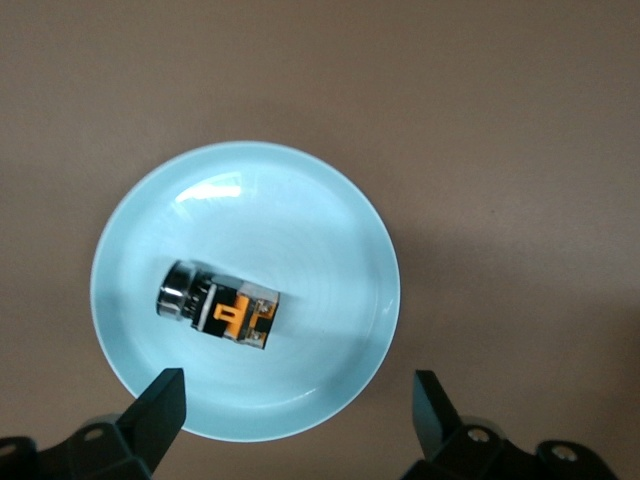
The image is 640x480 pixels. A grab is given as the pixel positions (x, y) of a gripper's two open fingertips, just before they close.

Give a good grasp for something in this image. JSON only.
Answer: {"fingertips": [[177, 327], [223, 254]]}

